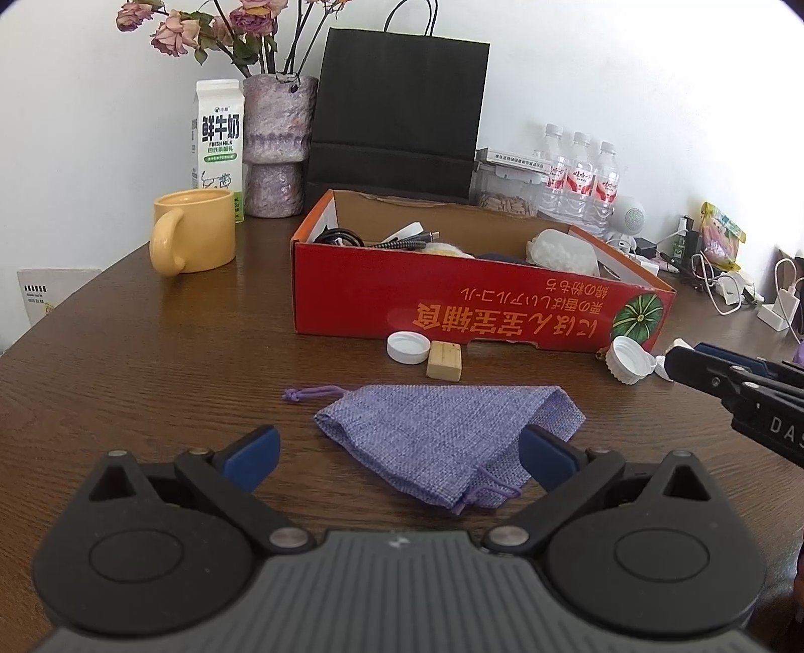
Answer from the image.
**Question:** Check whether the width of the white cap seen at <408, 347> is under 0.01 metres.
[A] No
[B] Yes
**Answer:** A

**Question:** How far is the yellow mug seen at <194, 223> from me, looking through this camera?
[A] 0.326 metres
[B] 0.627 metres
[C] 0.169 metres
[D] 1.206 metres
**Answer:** A

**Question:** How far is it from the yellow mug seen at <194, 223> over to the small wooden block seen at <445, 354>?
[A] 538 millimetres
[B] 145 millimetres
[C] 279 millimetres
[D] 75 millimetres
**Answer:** C

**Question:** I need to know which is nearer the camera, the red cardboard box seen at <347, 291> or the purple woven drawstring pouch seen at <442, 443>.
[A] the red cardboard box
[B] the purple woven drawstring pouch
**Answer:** B

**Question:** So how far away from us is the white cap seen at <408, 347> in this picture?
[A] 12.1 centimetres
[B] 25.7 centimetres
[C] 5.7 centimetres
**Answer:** B

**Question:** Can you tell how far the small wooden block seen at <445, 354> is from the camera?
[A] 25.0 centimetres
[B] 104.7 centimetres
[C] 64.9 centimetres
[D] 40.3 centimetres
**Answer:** A

